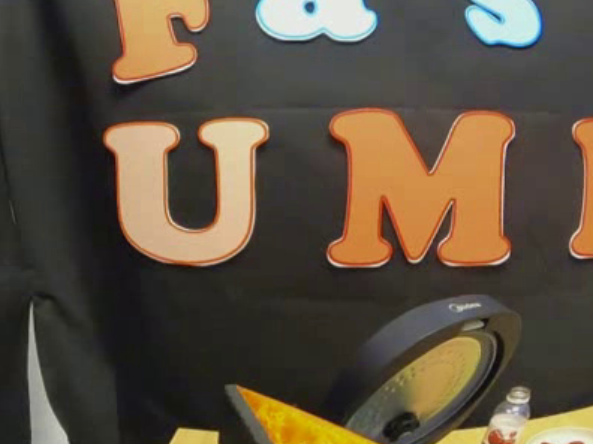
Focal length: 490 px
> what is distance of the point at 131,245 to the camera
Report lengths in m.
0.939
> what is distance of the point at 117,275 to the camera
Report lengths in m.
0.974
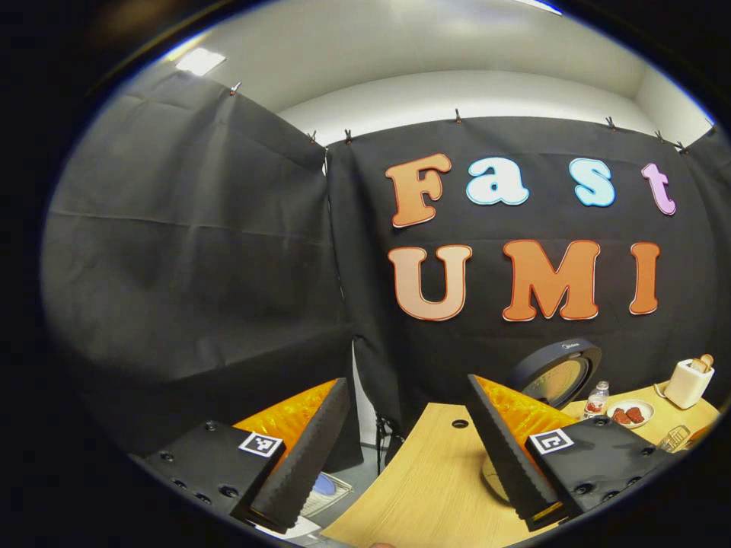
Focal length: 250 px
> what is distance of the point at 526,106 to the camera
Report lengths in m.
0.723
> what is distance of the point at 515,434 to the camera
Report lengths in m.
0.066
